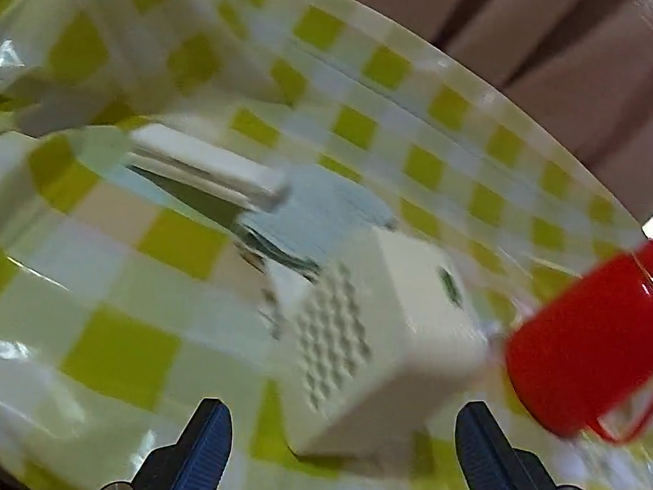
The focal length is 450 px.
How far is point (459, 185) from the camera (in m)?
0.619
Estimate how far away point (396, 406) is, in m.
0.202
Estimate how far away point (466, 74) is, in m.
0.599
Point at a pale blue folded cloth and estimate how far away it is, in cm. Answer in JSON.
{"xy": [321, 225], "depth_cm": 32.4}
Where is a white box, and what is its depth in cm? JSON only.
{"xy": [385, 340], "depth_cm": 18.7}
